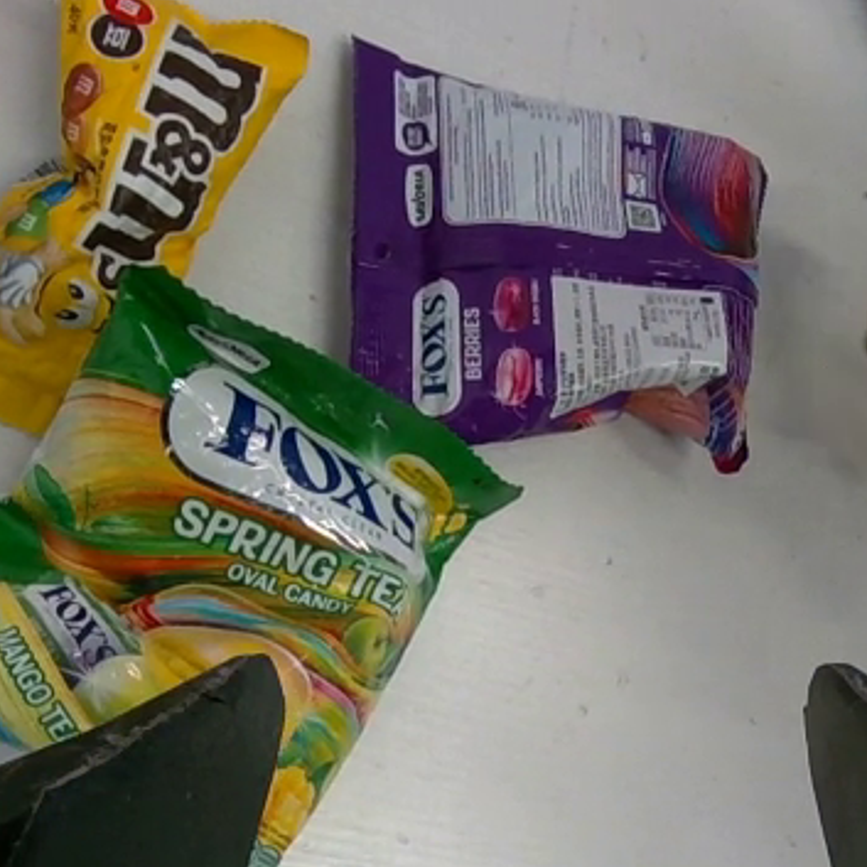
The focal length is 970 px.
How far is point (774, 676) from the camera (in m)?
0.404
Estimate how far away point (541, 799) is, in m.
0.347
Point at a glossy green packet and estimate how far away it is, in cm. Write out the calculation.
Location: (224, 497)
Edges: (26, 475), (372, 704)
Apparent size = sqrt((372 - 26)^2 + (704 - 475)^2) = 415 px
True size ≈ 10.9 cm
Depth = focal length * true size / apparent size = 970 * 10.9 / 415 = 25.5 cm
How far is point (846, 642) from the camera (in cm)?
42.5
